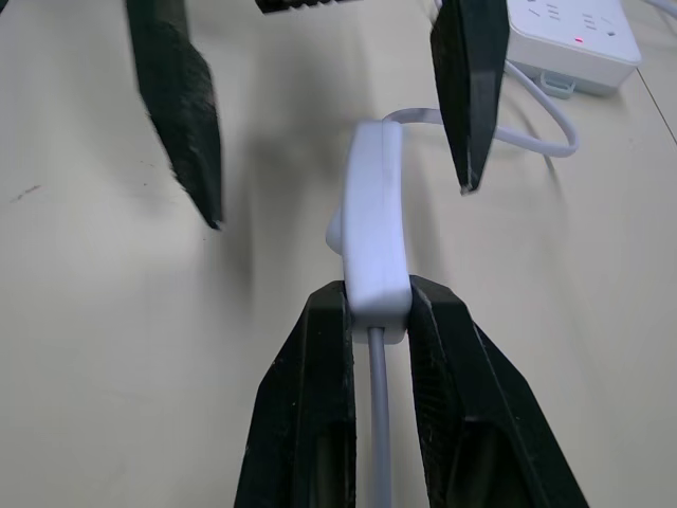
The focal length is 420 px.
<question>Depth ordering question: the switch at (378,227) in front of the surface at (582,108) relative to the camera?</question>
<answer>yes</answer>
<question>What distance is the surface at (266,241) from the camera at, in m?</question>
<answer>0.176</answer>
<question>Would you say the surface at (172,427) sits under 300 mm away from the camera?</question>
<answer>yes</answer>
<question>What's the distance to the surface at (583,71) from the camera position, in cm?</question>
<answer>26.2</answer>
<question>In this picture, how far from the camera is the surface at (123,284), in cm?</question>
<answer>15.4</answer>
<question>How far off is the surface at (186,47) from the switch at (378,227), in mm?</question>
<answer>67</answer>
